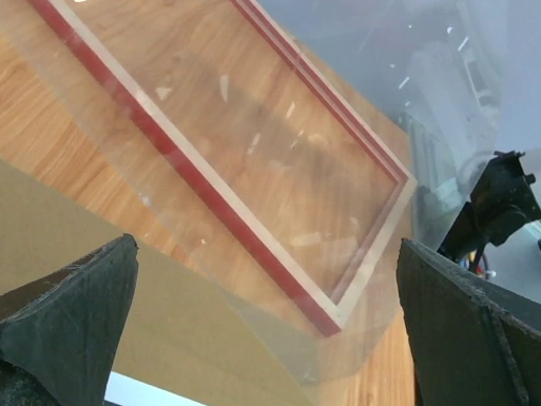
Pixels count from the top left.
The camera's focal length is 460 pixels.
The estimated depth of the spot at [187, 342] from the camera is 31.0 cm.
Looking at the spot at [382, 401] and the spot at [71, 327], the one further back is the spot at [382, 401].
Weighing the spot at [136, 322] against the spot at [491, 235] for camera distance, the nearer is the spot at [136, 322].
